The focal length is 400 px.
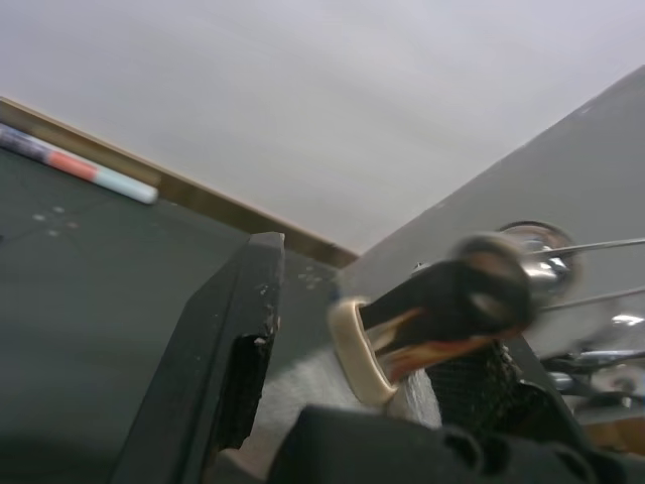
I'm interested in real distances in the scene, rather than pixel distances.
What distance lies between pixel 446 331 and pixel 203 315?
0.044 metres

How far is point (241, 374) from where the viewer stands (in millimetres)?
65

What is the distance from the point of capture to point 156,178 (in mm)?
900

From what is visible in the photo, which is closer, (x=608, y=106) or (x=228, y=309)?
(x=228, y=309)

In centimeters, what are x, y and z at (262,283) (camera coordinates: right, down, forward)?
(-1.1, 0.8, 7.2)

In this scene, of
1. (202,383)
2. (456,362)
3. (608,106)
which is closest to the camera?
(202,383)

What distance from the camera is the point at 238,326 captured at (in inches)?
2.49

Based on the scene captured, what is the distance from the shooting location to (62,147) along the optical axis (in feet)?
2.727

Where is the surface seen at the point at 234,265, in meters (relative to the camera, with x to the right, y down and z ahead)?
(-0.017, 0.005, 0.078)

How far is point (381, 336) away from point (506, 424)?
27 mm

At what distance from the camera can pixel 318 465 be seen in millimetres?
39

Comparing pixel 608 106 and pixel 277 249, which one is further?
pixel 608 106

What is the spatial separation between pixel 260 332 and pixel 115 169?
0.945 meters

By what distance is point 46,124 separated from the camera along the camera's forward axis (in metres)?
0.790

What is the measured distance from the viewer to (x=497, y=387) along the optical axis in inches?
2.70

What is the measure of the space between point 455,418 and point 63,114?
3.039ft

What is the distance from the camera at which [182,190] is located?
0.927 meters

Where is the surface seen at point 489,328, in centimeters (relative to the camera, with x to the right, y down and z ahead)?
(3.0, 1.5, 7.0)

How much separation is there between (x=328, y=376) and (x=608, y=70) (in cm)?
103.3

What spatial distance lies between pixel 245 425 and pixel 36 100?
0.915 m

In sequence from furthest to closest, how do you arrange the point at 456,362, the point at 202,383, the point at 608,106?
1. the point at 608,106
2. the point at 456,362
3. the point at 202,383

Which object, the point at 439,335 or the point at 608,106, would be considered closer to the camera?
the point at 439,335

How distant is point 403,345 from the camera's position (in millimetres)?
78
